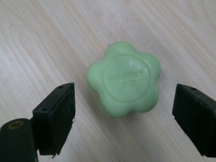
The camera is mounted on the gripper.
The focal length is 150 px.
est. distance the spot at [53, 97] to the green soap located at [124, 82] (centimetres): 5.8
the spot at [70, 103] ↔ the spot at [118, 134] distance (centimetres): 7.8
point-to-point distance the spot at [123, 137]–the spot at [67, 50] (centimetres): 10.5
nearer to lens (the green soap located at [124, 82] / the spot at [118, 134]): green soap located at [124, 82]
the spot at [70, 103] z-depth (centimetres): 8.8
